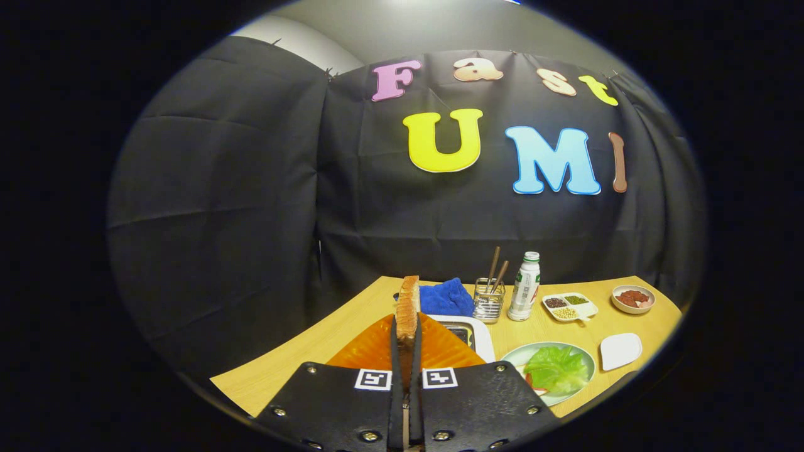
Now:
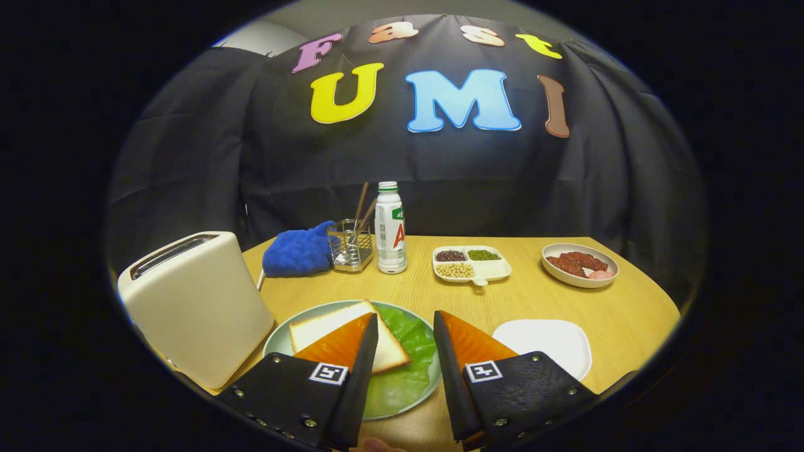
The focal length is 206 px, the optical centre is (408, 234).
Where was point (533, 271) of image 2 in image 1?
[607, 307]
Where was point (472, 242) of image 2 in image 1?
[562, 289]
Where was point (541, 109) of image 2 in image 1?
[610, 168]
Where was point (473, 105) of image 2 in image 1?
[566, 169]
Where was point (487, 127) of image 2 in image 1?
[577, 191]
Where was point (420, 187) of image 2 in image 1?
[523, 245]
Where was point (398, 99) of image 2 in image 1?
[498, 152]
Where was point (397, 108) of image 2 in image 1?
[497, 162]
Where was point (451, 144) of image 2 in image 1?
[548, 206]
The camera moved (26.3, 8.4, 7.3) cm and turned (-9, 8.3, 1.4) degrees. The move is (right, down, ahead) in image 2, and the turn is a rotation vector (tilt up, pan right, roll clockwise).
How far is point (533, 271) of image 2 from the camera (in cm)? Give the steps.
Match in image 1: (607, 307)
Lens distortion: too large to triangulate
Estimated depth ≈ 37.7 cm
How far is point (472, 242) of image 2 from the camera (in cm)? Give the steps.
Match in image 1: (562, 289)
Lens distortion: too large to triangulate
Estimated depth ≈ 57.0 cm
